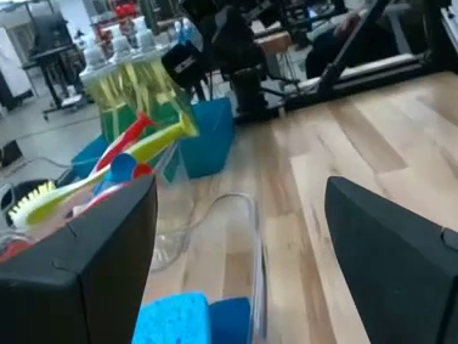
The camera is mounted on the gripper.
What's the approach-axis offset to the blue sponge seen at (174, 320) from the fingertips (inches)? 4.5 in
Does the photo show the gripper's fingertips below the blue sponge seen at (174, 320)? No
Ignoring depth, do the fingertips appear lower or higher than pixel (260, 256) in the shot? Higher
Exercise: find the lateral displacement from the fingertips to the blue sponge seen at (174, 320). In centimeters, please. Left 3.8 cm
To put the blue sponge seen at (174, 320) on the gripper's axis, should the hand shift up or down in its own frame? Down
